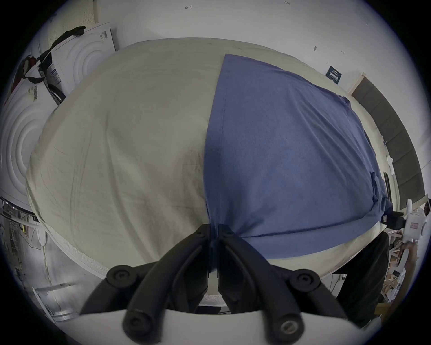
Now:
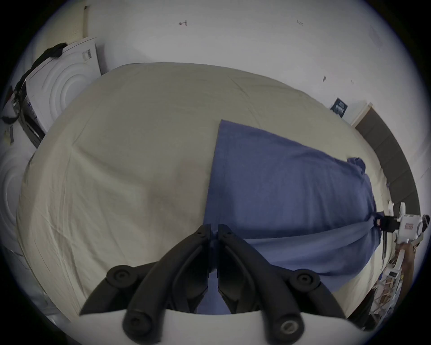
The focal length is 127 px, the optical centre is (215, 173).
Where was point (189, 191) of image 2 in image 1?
[212, 71]
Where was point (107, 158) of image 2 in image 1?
[155, 68]
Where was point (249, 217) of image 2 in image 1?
[249, 81]
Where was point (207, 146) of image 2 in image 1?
[220, 62]
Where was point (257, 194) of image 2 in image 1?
[252, 75]
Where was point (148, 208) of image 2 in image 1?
[188, 75]
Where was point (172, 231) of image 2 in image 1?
[203, 80]
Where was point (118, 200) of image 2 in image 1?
[167, 76]
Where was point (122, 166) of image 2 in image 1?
[167, 68]
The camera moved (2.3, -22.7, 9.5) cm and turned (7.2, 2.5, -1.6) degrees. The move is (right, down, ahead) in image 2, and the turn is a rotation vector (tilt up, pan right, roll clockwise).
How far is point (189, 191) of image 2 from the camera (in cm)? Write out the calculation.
Match in image 1: (212, 71)
Lens distortion: too large to triangulate
Depth by eye ≈ 16.5 cm
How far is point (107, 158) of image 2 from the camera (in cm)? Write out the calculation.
Match in image 1: (155, 68)
Lens distortion: too large to triangulate
Depth by eye ≈ 16.8 cm
